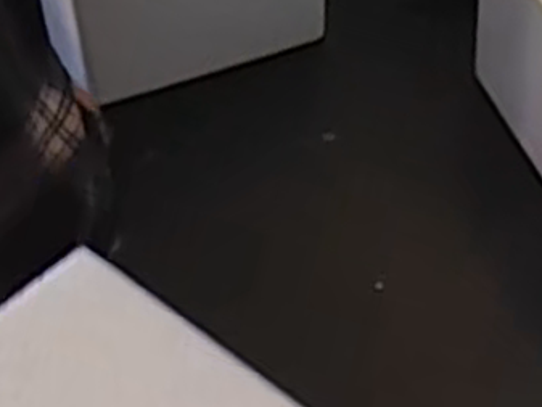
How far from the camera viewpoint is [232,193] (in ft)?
2.785

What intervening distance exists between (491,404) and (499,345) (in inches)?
1.80

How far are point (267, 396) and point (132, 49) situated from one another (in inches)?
25.82

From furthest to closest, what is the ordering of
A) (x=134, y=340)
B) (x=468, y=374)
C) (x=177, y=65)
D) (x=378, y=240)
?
(x=177, y=65) → (x=378, y=240) → (x=468, y=374) → (x=134, y=340)

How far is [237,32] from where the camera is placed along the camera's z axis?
3.112 feet

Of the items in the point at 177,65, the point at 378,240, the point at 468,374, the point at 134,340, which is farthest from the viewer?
the point at 177,65

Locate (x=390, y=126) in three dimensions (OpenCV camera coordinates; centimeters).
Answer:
(9.3, -6.0, 91.2)

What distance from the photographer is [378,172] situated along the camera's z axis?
872 mm

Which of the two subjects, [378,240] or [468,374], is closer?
[468,374]

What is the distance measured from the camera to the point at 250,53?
3.175ft

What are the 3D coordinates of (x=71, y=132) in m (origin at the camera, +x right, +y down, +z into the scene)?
(-0.088, -0.031, 0.504)

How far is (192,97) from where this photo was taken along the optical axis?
3.109ft

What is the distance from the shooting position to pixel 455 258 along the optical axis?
2.594 feet

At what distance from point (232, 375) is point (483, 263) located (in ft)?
1.702

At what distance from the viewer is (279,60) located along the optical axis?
3.261 ft

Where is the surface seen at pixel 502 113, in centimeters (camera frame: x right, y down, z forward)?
(17.5, -6.8, 88.0)

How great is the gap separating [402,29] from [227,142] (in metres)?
0.206

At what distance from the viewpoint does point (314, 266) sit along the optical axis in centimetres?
78.2

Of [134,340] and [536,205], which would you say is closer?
[134,340]

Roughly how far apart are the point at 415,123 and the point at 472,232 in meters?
0.131

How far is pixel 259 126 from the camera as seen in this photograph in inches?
36.17

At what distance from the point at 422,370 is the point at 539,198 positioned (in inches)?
7.58

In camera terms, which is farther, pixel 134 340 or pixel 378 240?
pixel 378 240
